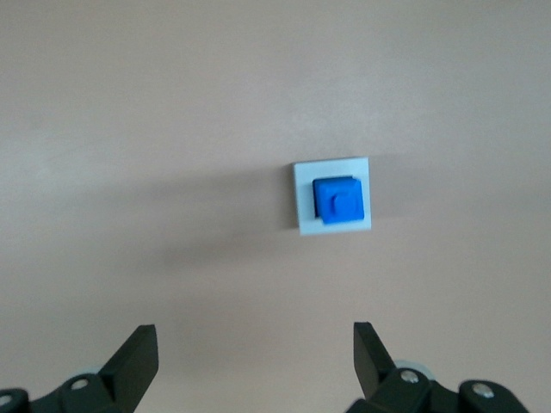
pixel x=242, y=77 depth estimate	47.0 cm
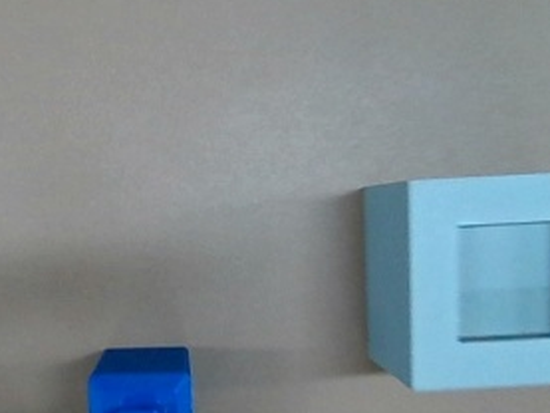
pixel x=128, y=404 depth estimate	32.0 cm
